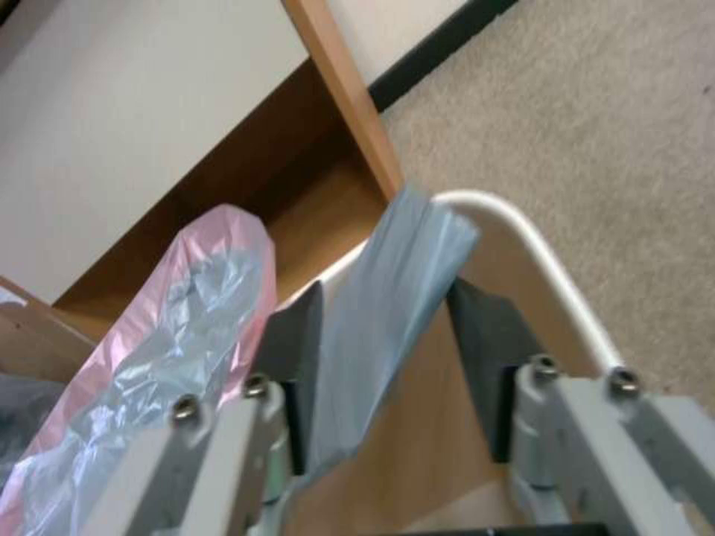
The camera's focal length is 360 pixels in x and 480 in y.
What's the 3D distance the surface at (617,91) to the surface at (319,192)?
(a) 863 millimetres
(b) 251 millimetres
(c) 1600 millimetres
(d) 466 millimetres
d
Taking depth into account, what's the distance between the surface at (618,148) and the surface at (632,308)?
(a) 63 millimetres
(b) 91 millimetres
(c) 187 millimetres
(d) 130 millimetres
c
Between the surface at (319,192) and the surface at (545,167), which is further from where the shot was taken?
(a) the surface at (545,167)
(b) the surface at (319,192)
b
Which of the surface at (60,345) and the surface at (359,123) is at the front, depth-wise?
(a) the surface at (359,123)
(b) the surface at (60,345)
a
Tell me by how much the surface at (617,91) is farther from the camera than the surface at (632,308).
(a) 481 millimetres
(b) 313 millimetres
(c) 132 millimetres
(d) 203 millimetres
c
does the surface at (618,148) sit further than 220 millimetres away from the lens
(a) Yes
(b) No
a
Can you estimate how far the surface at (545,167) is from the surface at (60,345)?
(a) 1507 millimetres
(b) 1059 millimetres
b
